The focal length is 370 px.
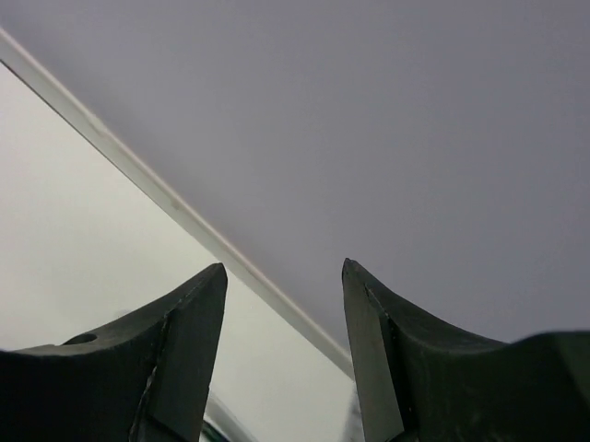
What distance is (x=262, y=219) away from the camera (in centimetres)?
45.4

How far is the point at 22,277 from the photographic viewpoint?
12.57 inches

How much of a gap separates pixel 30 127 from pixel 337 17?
34.5cm

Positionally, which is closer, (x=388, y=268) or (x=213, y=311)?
(x=213, y=311)

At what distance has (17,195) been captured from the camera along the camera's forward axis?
351mm

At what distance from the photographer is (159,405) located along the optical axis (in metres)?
0.081

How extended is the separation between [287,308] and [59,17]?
0.434 metres

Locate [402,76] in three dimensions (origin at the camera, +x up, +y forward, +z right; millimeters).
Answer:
(124, 305, 89)

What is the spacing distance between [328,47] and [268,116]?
0.301 ft

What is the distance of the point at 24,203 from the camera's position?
35.1 cm

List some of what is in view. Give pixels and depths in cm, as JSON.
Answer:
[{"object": "wall", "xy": [415, 110], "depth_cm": 31.6}]

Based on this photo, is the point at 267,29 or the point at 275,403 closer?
the point at 267,29

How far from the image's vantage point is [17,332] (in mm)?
298

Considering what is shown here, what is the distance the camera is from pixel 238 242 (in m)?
0.487

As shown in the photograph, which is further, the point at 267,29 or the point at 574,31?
the point at 267,29

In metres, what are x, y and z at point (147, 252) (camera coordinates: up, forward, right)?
(-0.032, 0.405, -0.166)

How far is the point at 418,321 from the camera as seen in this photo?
8.5 cm

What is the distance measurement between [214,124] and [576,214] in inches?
14.16
